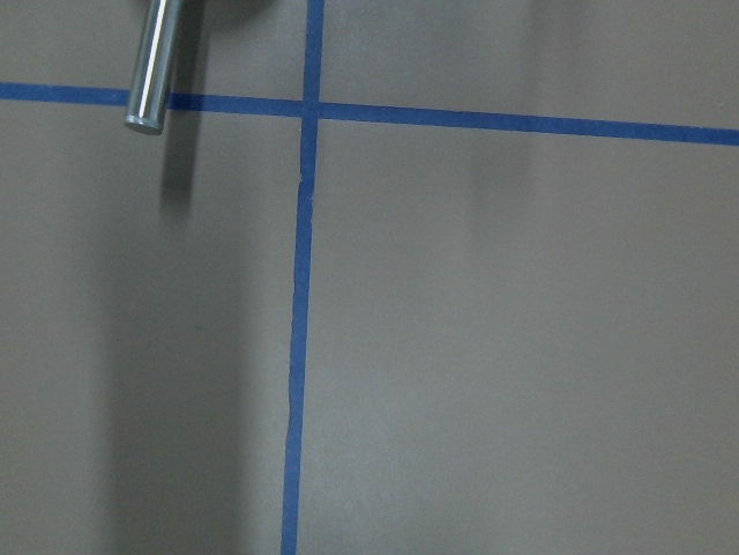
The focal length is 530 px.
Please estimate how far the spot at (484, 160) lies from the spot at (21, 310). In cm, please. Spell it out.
thirty centimetres
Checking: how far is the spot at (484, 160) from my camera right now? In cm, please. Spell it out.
thirty-four centimetres
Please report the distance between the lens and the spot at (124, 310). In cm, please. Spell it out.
thirty-three centimetres
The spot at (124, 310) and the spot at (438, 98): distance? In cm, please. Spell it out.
twenty-three centimetres
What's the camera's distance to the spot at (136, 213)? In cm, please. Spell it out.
thirty-three centimetres
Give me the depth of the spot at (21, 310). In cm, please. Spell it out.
thirty-three centimetres
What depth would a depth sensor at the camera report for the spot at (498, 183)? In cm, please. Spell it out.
thirty-four centimetres
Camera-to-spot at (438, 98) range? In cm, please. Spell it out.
thirty-three centimetres
